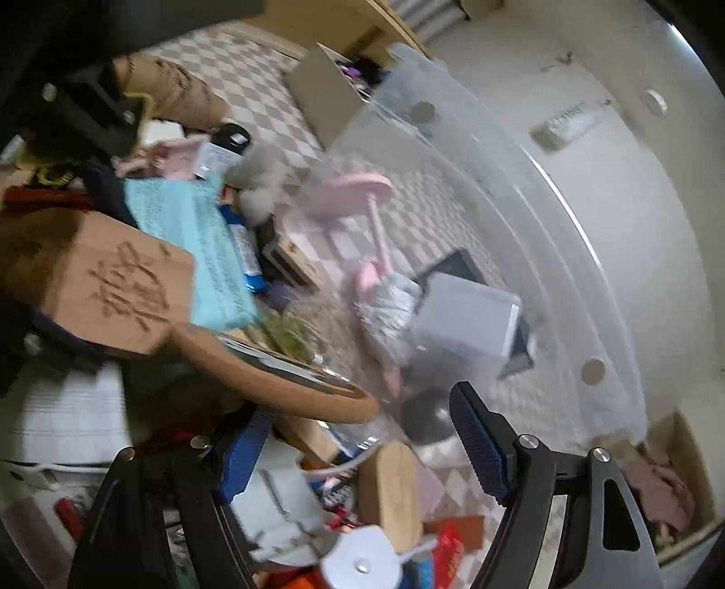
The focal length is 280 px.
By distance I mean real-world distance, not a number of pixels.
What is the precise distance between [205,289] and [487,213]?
179 millimetres

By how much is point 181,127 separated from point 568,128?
1189mm

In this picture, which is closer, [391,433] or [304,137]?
[391,433]

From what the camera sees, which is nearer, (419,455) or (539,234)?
(539,234)

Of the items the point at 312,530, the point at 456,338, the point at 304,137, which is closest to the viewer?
the point at 312,530

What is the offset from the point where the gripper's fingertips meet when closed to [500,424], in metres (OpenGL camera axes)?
(0.044, -0.001, 0.049)

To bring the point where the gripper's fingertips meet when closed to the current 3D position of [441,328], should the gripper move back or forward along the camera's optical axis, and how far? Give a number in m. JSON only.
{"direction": "forward", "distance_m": 0.076}

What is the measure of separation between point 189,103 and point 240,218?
0.133 metres

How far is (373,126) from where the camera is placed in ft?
0.618

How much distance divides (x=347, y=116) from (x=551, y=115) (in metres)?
1.023

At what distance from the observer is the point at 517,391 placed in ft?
0.597

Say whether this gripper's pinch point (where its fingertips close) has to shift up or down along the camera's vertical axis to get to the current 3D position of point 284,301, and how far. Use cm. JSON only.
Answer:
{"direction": "up", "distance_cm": 4.3}

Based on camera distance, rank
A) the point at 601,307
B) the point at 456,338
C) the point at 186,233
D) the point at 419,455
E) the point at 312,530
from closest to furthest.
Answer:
the point at 312,530 → the point at 601,307 → the point at 186,233 → the point at 456,338 → the point at 419,455

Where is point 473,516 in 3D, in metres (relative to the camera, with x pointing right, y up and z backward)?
(0.113, -0.214, -0.218)

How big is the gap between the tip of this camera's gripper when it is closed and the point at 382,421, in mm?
98

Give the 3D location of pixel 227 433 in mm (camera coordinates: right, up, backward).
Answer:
(-43, -38, -74)

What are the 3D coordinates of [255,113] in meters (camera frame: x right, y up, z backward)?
(-0.163, 0.295, -0.315)

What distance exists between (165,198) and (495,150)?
211mm

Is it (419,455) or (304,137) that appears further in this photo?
(304,137)

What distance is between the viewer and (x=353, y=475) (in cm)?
17.1

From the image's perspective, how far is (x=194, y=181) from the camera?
158 millimetres

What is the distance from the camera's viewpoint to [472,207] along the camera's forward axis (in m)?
0.163

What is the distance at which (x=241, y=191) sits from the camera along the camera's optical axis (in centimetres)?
21.4

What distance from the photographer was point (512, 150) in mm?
131

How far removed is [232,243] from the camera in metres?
0.175

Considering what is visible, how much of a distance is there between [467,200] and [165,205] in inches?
7.71

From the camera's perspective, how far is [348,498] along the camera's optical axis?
0.159 meters
